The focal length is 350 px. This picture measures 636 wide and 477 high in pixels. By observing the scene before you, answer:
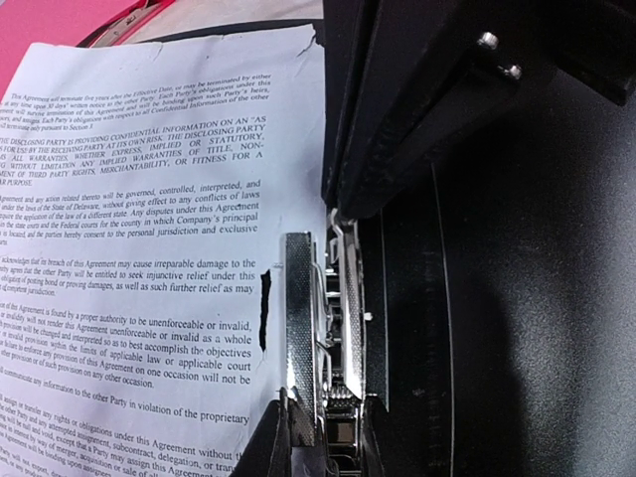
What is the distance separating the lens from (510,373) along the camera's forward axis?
93 millimetres

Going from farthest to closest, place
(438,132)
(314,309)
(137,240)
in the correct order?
(137,240)
(314,309)
(438,132)

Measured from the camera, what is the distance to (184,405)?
9.5 cm

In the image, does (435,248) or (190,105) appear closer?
(435,248)

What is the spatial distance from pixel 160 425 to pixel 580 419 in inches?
5.48

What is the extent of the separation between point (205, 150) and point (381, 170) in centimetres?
8.0

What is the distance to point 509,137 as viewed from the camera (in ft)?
0.397

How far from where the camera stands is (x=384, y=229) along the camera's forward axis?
111 mm

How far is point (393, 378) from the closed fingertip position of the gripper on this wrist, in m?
0.020

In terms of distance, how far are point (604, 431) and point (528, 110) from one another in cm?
13.0

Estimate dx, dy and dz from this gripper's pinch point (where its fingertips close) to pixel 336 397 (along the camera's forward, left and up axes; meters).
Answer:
(-0.010, 0.000, 0.010)

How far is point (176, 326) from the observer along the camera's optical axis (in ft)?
0.343

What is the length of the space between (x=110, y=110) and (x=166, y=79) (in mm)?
32

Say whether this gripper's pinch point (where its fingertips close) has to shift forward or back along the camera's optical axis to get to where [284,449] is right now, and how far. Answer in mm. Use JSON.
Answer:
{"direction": "back", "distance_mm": 28}

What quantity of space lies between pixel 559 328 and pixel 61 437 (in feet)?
0.609

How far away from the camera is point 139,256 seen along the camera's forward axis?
0.114 m

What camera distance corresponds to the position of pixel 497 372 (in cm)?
9.3

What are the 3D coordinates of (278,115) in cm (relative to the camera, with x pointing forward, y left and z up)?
(12.9, 2.1, 5.0)

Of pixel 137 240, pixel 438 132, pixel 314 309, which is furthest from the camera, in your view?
pixel 137 240

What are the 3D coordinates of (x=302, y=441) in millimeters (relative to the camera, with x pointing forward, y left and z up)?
(69, 6, -45)

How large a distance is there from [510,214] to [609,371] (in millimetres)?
69

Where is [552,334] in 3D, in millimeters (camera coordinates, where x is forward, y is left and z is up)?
(95, -73, -30)

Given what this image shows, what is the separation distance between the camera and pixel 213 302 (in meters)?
0.107

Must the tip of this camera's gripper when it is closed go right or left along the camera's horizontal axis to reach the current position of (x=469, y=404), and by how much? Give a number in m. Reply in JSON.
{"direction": "right", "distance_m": 0.040}

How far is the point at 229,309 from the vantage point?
0.105 meters

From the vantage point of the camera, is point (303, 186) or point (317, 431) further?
point (303, 186)

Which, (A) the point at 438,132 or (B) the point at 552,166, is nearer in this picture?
(A) the point at 438,132
